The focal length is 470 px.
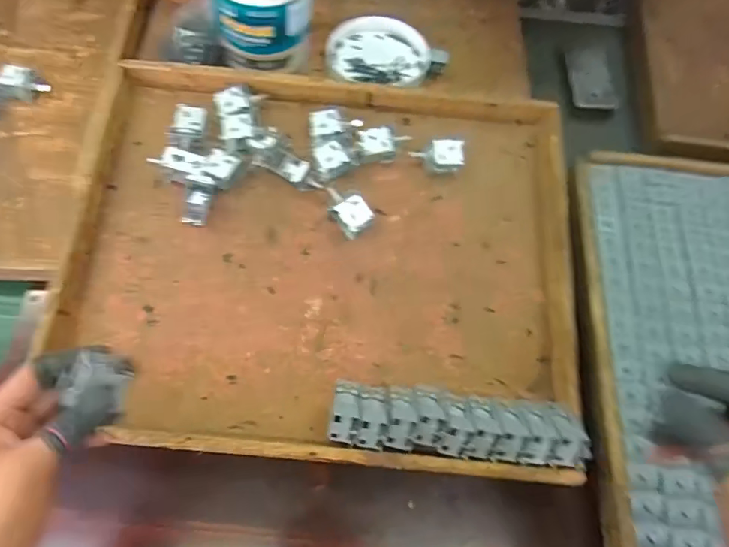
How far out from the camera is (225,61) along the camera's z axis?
55.9cm

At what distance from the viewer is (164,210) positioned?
48.1 cm

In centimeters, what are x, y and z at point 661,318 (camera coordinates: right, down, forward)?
(30.1, 4.6, 51.6)

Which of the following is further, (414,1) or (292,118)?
(414,1)

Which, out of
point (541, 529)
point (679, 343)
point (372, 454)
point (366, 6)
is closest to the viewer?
point (372, 454)

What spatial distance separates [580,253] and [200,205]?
40.9cm

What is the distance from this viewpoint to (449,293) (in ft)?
1.627

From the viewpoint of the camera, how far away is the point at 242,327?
1.507 ft

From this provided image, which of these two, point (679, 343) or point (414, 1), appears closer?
point (679, 343)

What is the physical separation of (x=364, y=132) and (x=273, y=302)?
8.25 inches

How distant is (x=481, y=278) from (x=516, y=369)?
96mm

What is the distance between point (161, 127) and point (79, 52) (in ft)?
0.607

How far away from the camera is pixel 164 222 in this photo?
1.566ft

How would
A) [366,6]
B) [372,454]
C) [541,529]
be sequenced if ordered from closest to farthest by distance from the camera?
[372,454], [541,529], [366,6]

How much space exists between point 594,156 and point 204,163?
0.443 meters

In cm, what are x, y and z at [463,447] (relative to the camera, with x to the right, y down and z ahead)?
(8.3, 14.8, 41.2)

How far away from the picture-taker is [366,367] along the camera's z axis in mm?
464

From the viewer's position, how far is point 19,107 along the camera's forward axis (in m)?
0.523

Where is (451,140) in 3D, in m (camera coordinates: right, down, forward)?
(0.094, -0.146, 0.529)

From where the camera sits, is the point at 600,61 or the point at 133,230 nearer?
the point at 133,230

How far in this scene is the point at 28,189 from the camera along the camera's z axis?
497 millimetres

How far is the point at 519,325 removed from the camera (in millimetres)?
493

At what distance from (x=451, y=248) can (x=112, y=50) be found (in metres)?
0.474
